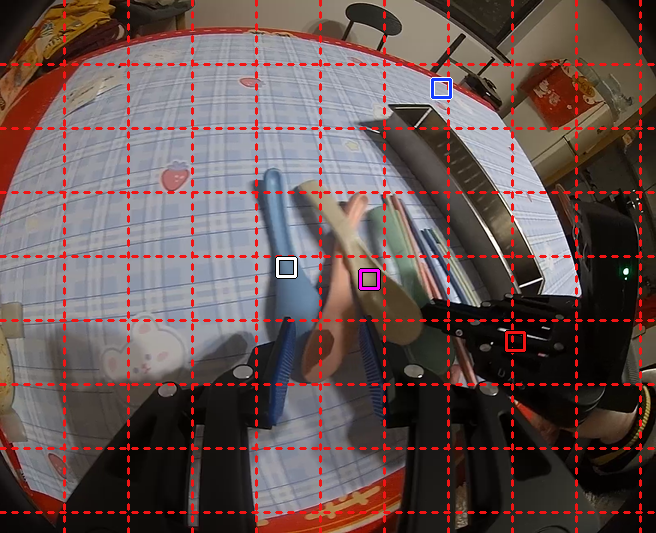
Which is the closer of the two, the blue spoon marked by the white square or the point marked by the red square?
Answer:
The point marked by the red square
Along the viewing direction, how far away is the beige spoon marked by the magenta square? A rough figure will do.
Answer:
About 183 millimetres
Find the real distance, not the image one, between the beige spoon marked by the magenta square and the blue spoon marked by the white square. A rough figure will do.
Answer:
About 60 millimetres
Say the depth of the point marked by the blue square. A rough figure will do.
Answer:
About 436 millimetres
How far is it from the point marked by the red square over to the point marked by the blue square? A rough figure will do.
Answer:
About 574 millimetres
